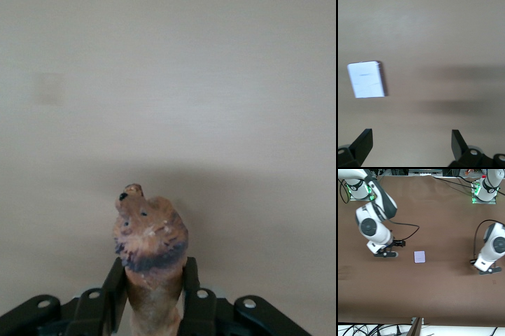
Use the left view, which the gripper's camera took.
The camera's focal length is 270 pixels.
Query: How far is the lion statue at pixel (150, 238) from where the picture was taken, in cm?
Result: 10.7 centimeters
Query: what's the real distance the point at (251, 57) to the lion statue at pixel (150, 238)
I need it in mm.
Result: 189 millimeters
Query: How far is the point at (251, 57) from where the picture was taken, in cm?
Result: 23.0 centimeters
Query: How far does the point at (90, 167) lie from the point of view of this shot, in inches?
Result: 10.0 inches
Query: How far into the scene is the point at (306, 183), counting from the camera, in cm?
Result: 23.8 centimeters
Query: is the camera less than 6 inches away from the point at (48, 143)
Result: no
